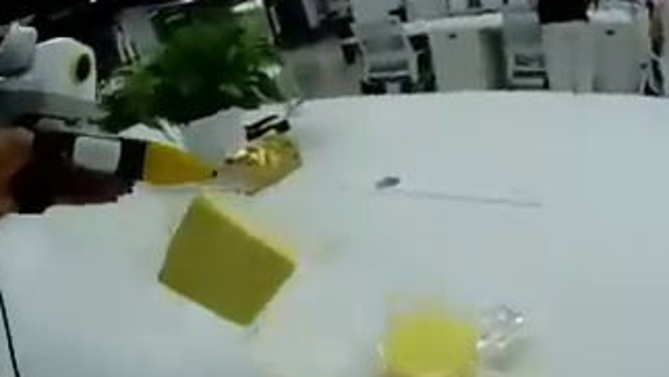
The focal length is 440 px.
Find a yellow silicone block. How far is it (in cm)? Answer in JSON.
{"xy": [222, 266], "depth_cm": 30.5}
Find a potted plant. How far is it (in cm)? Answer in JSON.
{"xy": [208, 71], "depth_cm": 86.7}
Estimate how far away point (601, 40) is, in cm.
214.5
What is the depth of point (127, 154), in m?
0.284
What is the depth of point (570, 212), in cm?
47.3
